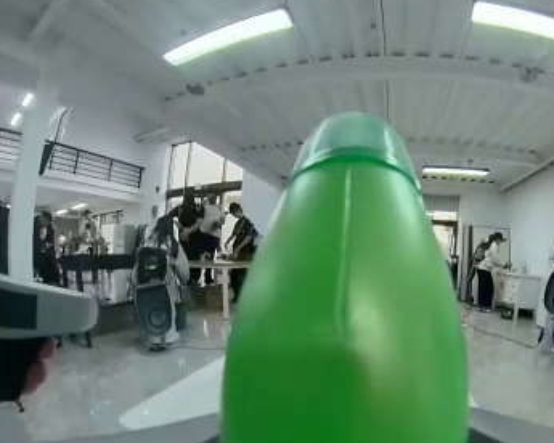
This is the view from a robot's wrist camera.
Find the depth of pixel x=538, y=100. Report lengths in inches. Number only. 70.0
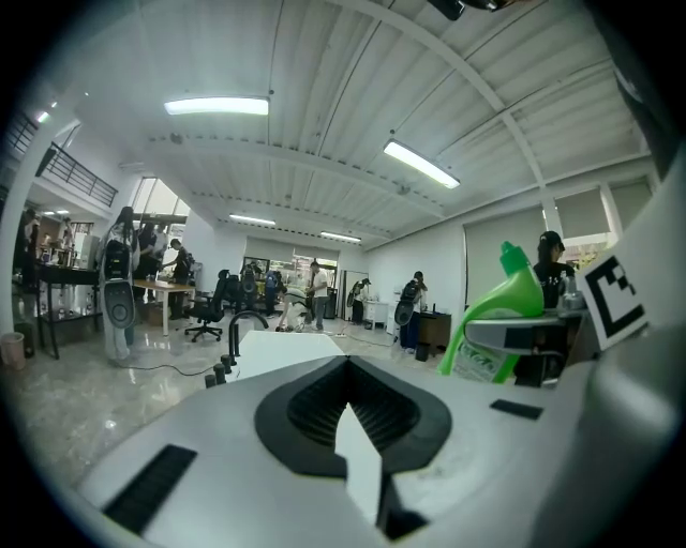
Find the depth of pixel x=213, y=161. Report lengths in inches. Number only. 78.9
